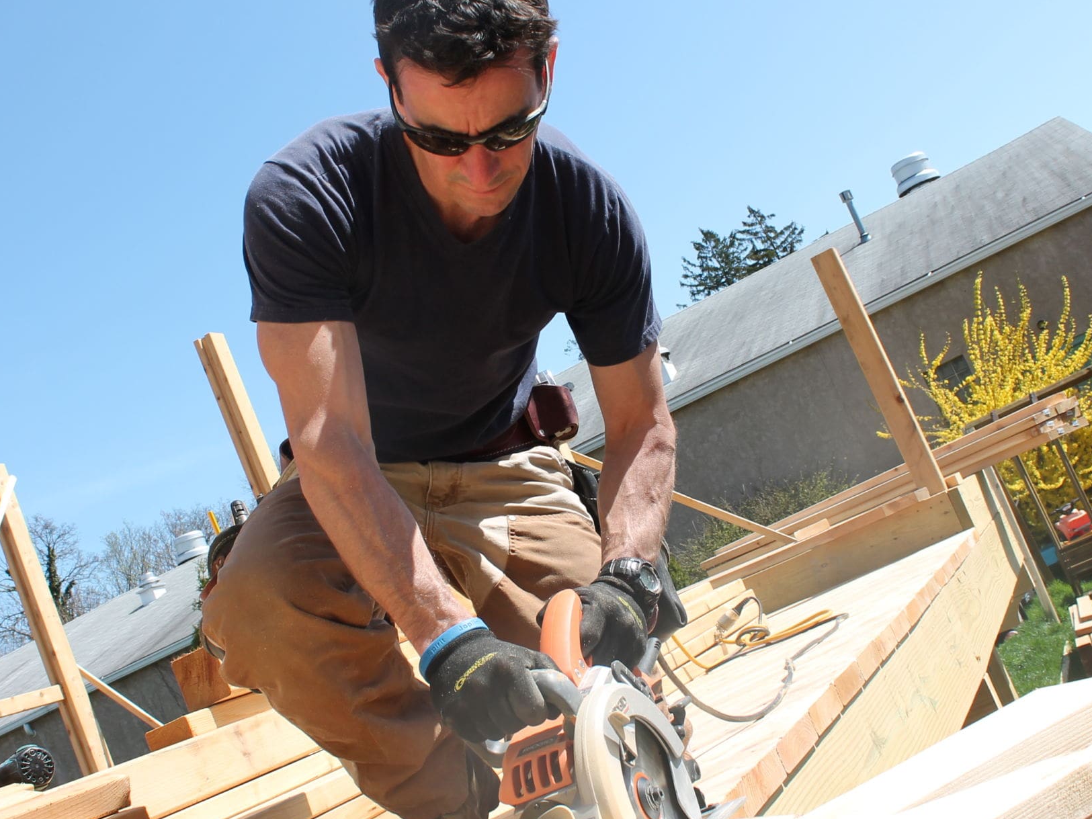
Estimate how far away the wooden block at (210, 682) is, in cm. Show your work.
Edge pixels: (188, 711), (247, 689)
True size ~ 21.2 cm
Apparent size = sqrt((247 - 188)**2 + (711 - 689)**2) = 63 px
Focal length ~ 1100 px
Distance from the camera = focal length * true size / apparent size = 1100 * 21.2 / 63 = 370.2 cm
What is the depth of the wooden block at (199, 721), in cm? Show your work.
Edge pixels: (145, 741), (265, 698)
True size ~ 38.5 cm
Apparent size = sqrt((265 - 145)**2 + (741 - 698)**2) = 127 px
Distance from the camera = focal length * true size / apparent size = 1100 * 38.5 / 127 = 333.5 cm
